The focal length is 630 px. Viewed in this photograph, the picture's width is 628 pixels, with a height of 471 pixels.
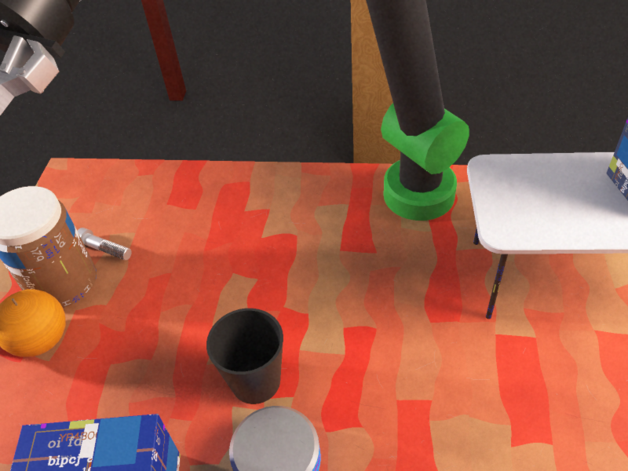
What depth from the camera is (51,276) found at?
0.707 m

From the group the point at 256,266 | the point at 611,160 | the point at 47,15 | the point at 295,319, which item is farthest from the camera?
the point at 256,266

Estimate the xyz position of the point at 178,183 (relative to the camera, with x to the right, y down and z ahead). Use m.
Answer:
(-0.192, -0.074, 0.889)

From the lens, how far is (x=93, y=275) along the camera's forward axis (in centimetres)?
76.6

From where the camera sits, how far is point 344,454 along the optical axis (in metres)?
0.614

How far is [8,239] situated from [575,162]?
1.992 ft

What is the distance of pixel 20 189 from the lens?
0.705 meters

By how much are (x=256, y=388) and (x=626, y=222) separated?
0.398 metres

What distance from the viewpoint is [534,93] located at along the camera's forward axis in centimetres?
251.0

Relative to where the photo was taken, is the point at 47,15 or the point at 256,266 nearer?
the point at 47,15

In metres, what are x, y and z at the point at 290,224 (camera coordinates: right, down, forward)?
(-0.030, -0.015, 0.823)

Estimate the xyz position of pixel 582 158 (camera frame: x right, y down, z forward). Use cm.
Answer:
(29.0, -8.3, 67.7)

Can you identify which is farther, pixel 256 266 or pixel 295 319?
pixel 256 266

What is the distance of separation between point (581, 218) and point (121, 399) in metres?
0.510

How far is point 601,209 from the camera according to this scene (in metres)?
0.626

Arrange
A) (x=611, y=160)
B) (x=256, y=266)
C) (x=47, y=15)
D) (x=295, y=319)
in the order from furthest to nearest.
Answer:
(x=256, y=266), (x=295, y=319), (x=611, y=160), (x=47, y=15)

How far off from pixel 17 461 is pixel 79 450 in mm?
52

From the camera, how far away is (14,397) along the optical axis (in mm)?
678

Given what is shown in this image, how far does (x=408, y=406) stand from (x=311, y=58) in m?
2.342

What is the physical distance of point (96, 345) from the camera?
2.349 feet

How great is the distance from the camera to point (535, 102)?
2.473 meters

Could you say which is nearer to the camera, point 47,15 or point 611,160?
point 47,15

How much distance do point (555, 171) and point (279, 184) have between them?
36.9 cm
